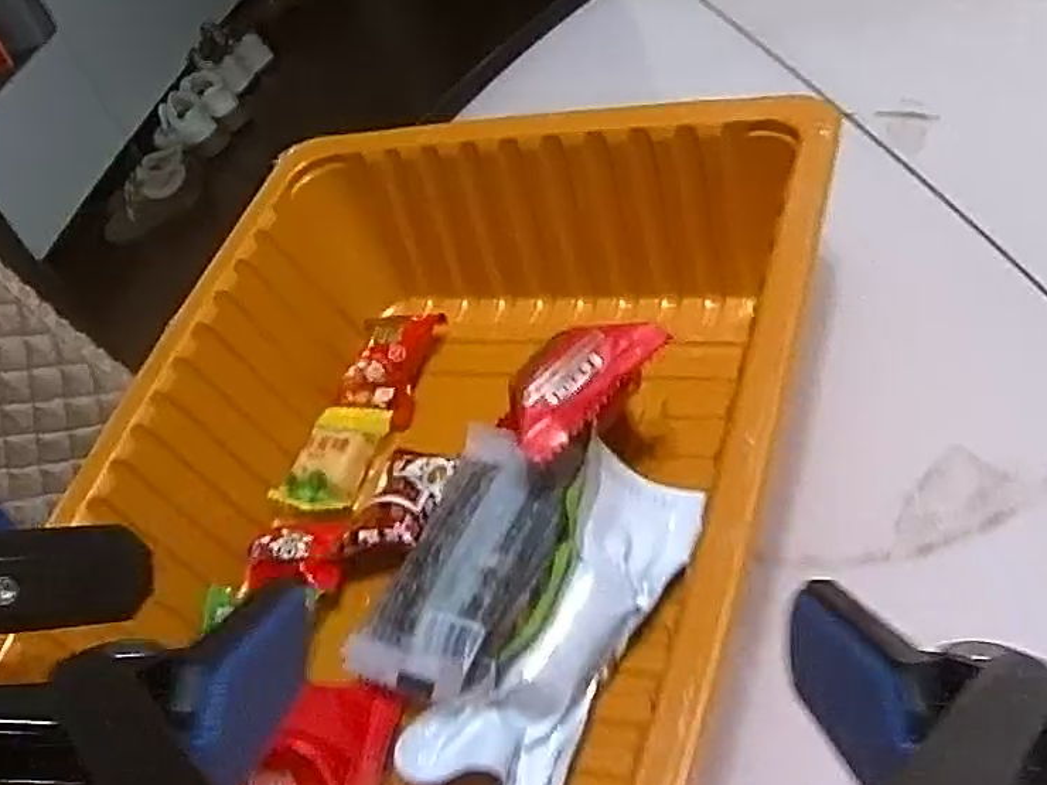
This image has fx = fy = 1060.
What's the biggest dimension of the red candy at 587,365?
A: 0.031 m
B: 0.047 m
B
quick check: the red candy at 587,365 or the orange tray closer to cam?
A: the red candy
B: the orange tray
A
